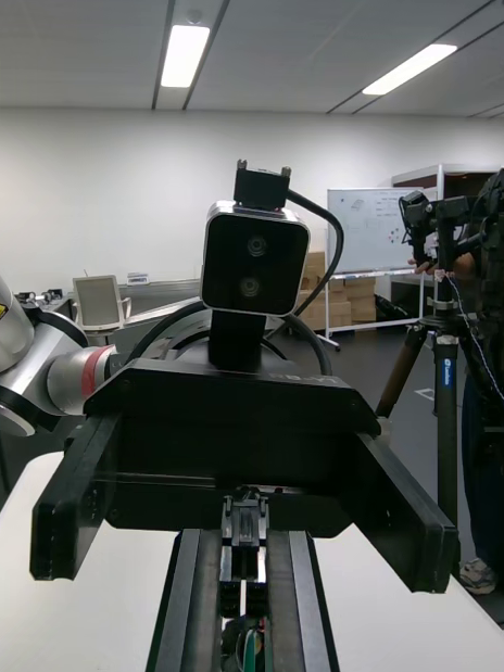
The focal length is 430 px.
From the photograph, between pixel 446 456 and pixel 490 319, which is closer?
pixel 490 319

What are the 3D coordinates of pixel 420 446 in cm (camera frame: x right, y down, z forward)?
(103.5, 68.0, 261.5)

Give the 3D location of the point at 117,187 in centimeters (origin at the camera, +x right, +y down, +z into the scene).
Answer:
(-157.6, -175.0, 498.2)

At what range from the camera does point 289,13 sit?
3.415 metres

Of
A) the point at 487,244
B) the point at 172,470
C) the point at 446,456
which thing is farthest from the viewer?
the point at 446,456

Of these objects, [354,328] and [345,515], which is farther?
[354,328]

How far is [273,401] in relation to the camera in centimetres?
16.8

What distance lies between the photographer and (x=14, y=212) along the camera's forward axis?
15.584 ft

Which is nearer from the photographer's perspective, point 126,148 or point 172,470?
point 172,470

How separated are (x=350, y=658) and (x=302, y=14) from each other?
165.81 inches

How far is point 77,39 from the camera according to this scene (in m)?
3.613

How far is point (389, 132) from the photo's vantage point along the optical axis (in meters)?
5.721

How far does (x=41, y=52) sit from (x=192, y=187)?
77.60 inches

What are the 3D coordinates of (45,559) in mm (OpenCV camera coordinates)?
(-50, 54, 102)

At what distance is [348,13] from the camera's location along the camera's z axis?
3.452 m

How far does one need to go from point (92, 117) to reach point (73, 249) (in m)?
1.520

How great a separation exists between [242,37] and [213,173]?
1675 millimetres

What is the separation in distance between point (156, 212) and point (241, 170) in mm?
5267

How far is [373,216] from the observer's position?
4.740m

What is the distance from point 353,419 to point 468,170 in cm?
613.5

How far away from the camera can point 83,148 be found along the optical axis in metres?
4.854

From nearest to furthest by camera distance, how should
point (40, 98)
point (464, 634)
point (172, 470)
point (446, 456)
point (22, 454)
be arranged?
point (172, 470)
point (464, 634)
point (446, 456)
point (22, 454)
point (40, 98)

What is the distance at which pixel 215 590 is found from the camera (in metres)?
0.085
